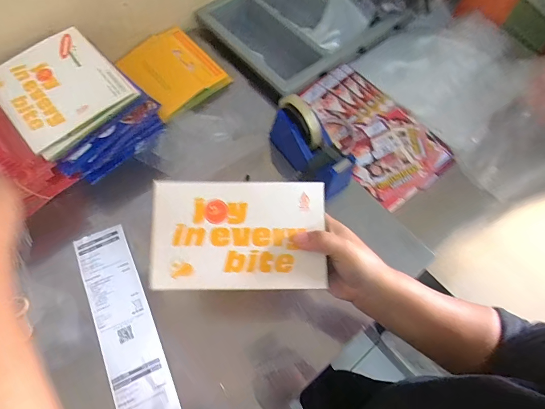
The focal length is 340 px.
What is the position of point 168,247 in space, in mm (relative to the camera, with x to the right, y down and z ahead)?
(-103, 43, 333)

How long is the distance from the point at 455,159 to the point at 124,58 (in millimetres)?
679

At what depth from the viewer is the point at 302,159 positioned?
568mm

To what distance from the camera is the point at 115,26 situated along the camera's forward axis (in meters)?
0.636

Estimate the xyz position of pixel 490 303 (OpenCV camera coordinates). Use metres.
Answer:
(0.664, 0.302, 1.059)

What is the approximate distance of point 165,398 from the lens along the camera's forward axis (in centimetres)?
44.4

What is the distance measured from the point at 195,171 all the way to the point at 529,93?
616 millimetres

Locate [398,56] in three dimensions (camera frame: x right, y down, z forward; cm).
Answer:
(27.1, -31.9, 74.4)

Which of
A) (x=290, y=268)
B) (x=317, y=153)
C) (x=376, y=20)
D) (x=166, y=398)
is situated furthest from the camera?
(x=376, y=20)

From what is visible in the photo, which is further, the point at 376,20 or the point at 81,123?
the point at 376,20

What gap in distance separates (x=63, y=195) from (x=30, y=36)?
0.875ft

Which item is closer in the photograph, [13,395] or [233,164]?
[13,395]

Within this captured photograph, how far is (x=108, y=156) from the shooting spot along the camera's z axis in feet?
1.851

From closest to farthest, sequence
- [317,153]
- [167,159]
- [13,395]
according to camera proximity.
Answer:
[13,395]
[317,153]
[167,159]

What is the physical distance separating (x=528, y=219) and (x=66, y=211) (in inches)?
41.49

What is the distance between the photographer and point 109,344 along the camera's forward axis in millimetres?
473

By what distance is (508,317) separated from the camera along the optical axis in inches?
14.57

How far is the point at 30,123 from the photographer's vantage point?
47.0 centimetres

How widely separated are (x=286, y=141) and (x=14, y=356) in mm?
456

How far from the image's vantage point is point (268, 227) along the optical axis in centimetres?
34.9

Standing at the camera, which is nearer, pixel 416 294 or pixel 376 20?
pixel 416 294

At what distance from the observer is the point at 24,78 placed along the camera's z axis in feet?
1.615

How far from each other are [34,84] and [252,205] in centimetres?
39.9
